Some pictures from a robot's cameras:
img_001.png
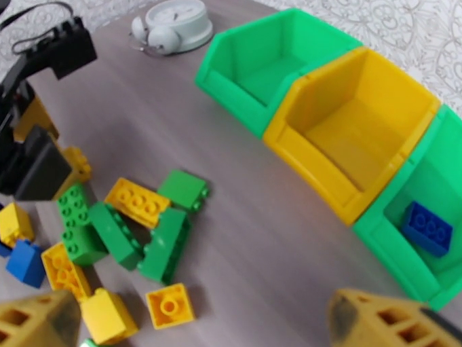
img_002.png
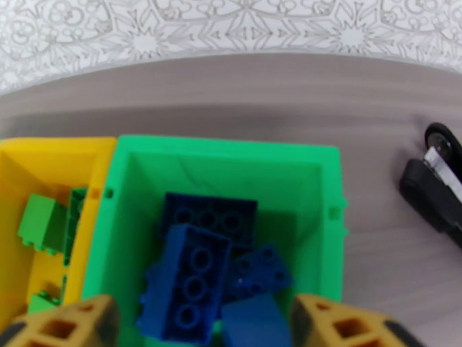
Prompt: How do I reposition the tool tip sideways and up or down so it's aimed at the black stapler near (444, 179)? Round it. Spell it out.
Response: Right nineteen centimetres and up zero centimetres.

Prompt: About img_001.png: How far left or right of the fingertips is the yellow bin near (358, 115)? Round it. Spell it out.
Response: Right nineteen centimetres.

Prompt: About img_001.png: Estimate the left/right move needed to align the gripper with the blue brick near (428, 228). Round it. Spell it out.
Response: Right twenty-two centimetres.

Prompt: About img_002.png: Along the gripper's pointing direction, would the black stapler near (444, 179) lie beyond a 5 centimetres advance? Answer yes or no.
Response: Yes.

